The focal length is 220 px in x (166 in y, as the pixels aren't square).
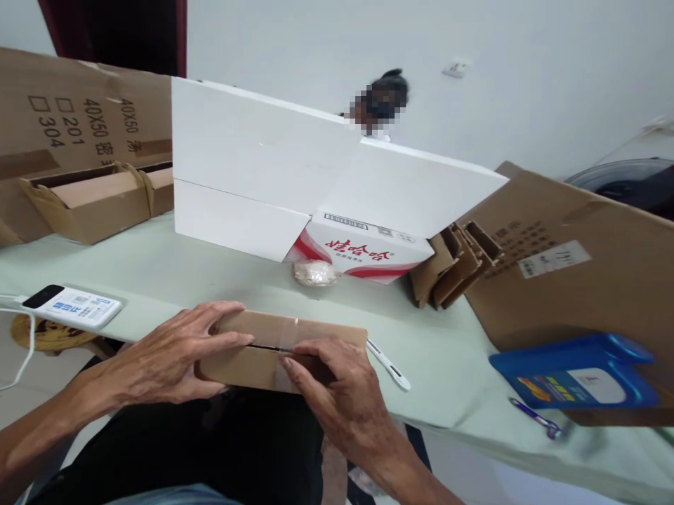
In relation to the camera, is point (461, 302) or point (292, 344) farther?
point (461, 302)

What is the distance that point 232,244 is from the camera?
590 mm

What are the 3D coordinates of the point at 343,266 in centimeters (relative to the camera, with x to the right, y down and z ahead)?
(1.4, 5.7, 70.7)

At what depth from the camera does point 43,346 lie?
354mm

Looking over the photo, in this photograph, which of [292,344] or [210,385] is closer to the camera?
[210,385]

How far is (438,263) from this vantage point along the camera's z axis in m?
0.643

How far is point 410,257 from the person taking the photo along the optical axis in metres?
0.677

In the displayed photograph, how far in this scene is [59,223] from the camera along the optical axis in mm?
333

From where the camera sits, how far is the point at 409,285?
80.0cm

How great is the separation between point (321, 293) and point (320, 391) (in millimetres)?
410

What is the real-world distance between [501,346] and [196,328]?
806 millimetres

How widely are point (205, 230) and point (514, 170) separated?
103.7cm

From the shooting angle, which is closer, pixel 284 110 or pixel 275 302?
pixel 284 110

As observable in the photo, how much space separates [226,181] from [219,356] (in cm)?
43.9

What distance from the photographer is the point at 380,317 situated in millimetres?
664

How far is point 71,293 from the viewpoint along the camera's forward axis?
28.5cm

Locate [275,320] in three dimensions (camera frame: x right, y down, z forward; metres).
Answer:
(-0.080, 0.121, 0.288)

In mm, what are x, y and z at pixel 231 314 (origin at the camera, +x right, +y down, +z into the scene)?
(-132, 107, 260)

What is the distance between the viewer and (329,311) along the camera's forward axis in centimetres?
59.9

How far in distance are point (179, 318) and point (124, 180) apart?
53.3cm

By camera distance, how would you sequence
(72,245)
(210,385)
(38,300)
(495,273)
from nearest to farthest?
(210,385) < (38,300) < (72,245) < (495,273)

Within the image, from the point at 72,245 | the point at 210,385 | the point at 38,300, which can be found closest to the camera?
the point at 210,385

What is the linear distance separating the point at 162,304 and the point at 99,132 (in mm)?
556
